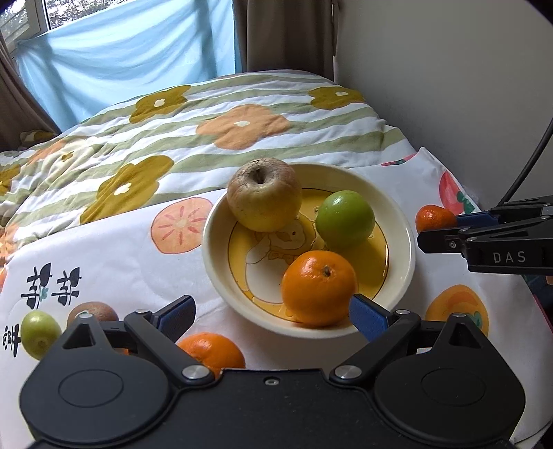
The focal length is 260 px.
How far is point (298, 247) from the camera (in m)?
0.26
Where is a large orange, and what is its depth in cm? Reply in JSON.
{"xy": [319, 287], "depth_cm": 17.7}
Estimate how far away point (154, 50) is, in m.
1.01
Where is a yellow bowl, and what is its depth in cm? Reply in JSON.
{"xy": [405, 241], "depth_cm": 22.4}
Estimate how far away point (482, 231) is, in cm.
11.6
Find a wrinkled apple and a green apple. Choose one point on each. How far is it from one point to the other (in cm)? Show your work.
Wrinkled apple: pixel (264, 193), depth ≈ 21.7 cm
Green apple: pixel (345, 220), depth ≈ 22.1 cm
Offset across the image ≈ 7.4 cm
Depth offset = 22.1 - 21.7 = 0.4 cm
Straight-line distance = sqrt(offset across the image^2 + depth offset^2) = sqrt(7.4^2 + 0.4^2) = 7.4 cm
